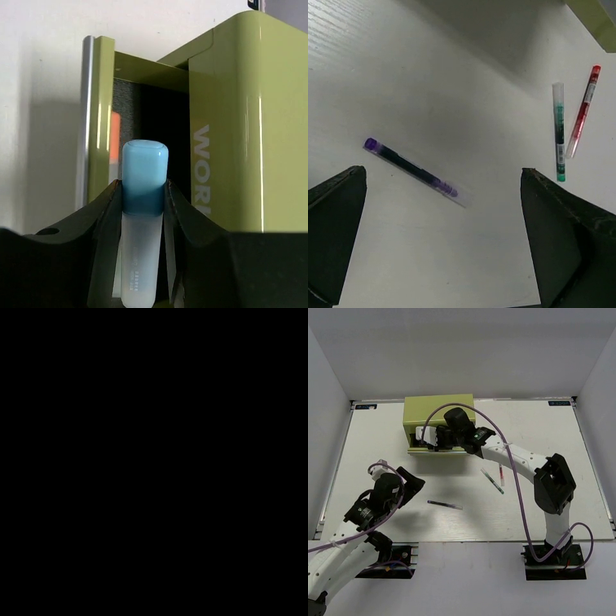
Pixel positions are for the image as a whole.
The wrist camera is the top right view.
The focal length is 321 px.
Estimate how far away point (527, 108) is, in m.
0.385
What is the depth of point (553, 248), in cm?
10.0
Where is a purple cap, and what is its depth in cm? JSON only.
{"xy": [371, 144], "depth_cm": 25.8}
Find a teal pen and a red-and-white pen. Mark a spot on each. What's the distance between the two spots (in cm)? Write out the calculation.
Teal pen: pixel (558, 131), depth ~ 42.8 cm
Red-and-white pen: pixel (583, 111), depth ~ 46.1 cm
Difference across the image ~ 5.7 cm
Depth difference = 46.1 - 42.8 = 3.3 cm
Straight-line distance = sqrt(difference across the image**2 + depth difference**2) = sqrt(5.7**2 + 3.3**2) = 6.6 cm
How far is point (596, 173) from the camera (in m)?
0.529
